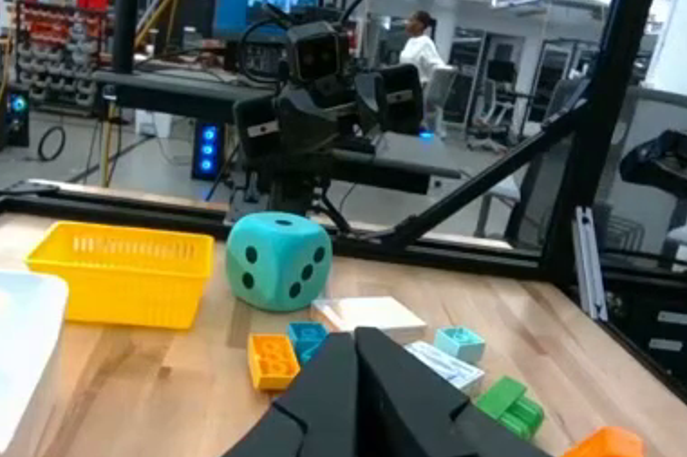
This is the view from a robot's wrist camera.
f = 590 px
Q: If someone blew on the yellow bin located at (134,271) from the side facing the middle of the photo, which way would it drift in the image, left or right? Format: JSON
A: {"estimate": "left"}
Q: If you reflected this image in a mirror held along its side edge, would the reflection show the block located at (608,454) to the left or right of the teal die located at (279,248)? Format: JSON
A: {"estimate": "left"}
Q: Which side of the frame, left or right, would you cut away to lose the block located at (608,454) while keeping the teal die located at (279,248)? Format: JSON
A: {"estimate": "right"}
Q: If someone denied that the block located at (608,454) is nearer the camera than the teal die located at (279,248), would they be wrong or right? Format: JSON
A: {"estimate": "wrong"}
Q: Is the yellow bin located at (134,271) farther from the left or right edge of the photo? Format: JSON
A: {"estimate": "right"}
